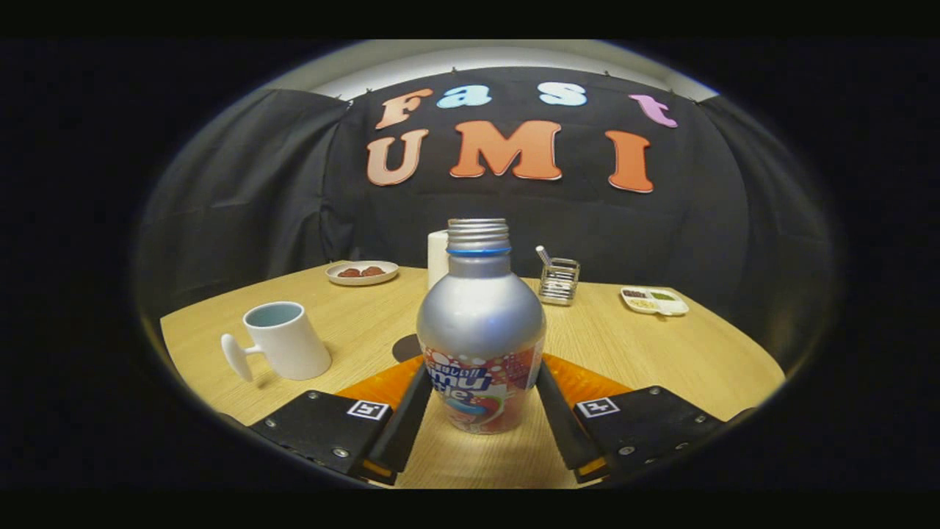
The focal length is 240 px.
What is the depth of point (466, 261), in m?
0.102
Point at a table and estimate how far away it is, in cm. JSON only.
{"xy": [661, 353], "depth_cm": 27.5}
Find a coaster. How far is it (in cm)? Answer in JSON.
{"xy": [405, 347], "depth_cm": 30.0}
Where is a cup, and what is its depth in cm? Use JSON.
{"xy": [283, 339], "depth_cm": 16.7}
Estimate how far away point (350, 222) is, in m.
1.003
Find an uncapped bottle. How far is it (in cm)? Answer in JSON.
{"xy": [481, 330], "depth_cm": 9.5}
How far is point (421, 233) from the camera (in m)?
0.958
